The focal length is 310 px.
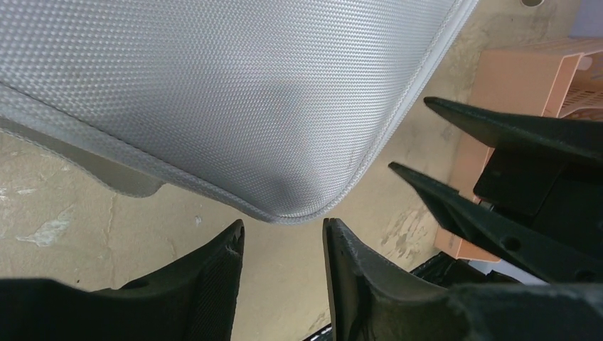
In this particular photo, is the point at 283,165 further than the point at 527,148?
No

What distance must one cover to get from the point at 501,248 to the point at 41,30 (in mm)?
214

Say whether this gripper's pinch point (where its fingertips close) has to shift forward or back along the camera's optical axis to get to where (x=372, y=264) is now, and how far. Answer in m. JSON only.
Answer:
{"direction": "back", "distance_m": 0.056}

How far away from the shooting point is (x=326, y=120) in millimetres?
146

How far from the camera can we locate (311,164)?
150mm

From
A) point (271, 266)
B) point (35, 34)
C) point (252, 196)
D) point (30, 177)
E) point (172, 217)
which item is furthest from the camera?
point (271, 266)

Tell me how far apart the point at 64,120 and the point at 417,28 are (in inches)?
6.35

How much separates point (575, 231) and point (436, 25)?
0.138m

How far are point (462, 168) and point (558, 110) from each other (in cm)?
13.5

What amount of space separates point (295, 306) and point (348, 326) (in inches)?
10.79

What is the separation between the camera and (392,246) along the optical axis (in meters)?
0.445

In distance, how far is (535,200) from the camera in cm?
18.9

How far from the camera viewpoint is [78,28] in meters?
0.080

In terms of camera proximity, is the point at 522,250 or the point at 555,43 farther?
the point at 555,43

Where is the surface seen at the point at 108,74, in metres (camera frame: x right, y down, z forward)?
(-0.057, -0.029, 0.088)

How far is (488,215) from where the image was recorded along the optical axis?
0.177 metres

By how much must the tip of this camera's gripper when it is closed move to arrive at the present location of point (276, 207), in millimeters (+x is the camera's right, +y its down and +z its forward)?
(-6, -9, 1)

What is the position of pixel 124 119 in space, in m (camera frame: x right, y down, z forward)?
(-0.057, -0.017, 0.095)

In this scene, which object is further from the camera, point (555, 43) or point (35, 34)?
point (555, 43)

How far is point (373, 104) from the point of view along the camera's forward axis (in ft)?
0.529

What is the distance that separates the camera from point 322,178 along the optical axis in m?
0.159

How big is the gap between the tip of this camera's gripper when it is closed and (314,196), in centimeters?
2.2

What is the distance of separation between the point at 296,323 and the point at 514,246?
0.276 meters

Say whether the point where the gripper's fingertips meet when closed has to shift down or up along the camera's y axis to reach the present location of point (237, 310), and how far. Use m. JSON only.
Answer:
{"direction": "down", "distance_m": 0.108}

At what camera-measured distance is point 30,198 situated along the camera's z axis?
0.164 meters

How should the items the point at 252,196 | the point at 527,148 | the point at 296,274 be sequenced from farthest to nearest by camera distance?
the point at 296,274
the point at 527,148
the point at 252,196

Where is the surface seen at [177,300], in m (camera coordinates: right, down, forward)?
(-0.028, 0.028, 0.067)
